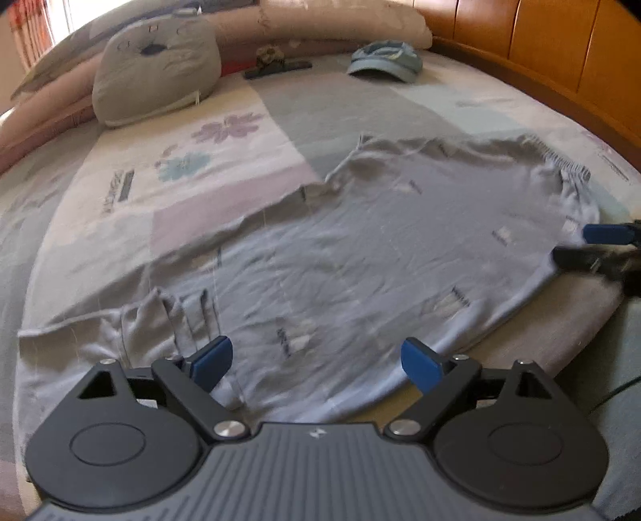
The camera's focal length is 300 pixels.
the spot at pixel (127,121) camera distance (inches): 18.1
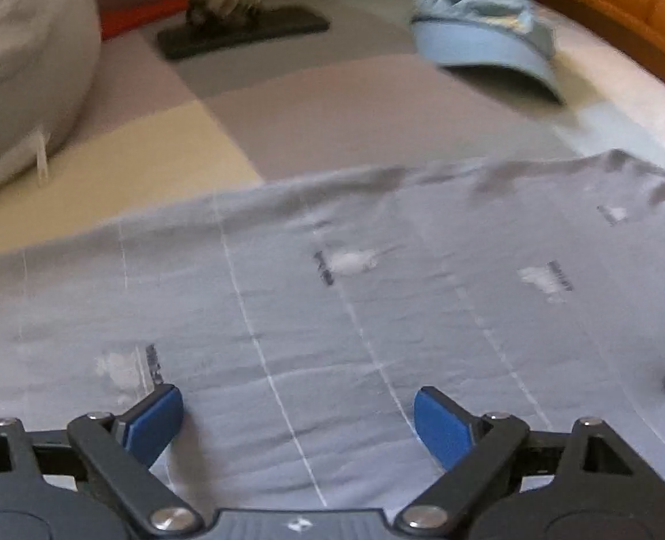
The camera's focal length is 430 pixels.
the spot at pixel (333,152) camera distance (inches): 9.5
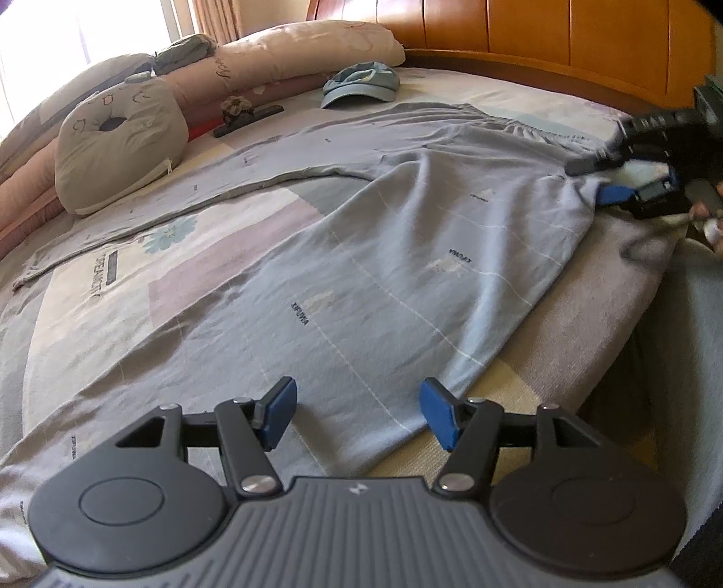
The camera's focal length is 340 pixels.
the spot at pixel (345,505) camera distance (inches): 2.2
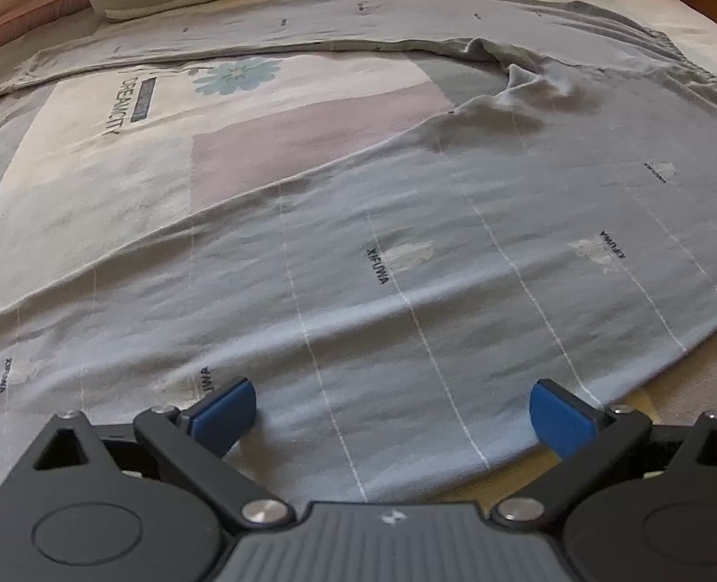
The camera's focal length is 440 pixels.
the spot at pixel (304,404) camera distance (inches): 6.0
